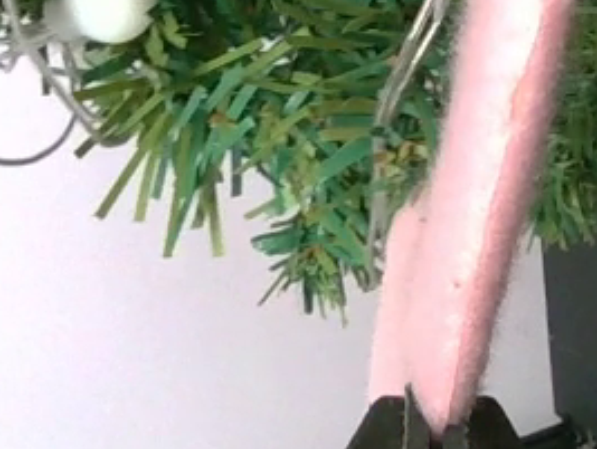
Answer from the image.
Q1. please estimate depth for point x=200, y=376
Answer in millimeters. Number only.
A1. 659

Q2. Report the depth value at point x=188, y=61. Answer in millimeters. Number only.
A2. 151

Q3. What's the camera depth reading for point x=271, y=251 (millimeters)? Number only.
A3. 189

Q4. depth of point x=504, y=246
Answer in millimeters. Number only.
A4. 84

Q5. Estimate the distance that separates point x=569, y=336 and point x=504, y=246. Answer in millimeters. Number only.
A5. 632

Q6. Tell me the distance from the viewpoint to point x=164, y=269. Answer in millimeters. Number only.
A6. 629

